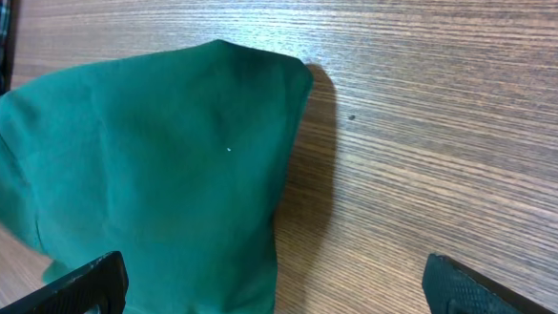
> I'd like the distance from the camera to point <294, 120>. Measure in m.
Its depth is about 0.173 m.
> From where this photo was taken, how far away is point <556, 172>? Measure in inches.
Roughly 5.1 in from the viewpoint.
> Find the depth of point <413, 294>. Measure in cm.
16.4 cm from the camera.
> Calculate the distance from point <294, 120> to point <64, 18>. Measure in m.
I'd say 0.307 m.
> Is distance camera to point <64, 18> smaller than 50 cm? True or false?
True
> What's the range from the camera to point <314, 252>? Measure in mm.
Looks like 193 mm.
